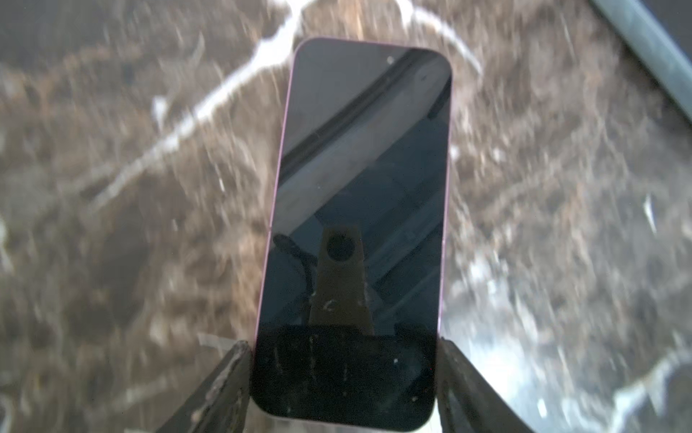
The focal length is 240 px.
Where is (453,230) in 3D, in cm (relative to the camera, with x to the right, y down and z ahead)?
(5.0, 0.6, 11.0)

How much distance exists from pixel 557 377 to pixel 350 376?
0.307 feet

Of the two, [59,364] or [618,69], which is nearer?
[59,364]

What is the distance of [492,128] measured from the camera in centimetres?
11.7

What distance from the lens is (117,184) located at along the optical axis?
0.334ft

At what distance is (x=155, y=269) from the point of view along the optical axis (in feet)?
0.327

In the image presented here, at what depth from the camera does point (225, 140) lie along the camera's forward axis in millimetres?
107

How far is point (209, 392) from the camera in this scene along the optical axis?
68 mm

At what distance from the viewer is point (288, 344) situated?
96 mm

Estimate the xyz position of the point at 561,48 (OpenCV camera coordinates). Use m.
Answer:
(0.112, -0.080, 0.124)

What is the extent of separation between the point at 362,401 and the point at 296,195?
79 millimetres

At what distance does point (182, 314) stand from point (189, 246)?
25 mm

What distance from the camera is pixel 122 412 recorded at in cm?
9.3

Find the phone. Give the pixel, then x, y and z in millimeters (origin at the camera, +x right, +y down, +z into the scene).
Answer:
[359,169], at (7, -19, 104)

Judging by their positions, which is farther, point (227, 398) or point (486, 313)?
point (486, 313)

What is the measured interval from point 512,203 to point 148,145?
6.50 inches

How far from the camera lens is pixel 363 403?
0.299ft

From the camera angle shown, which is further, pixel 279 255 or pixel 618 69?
pixel 618 69
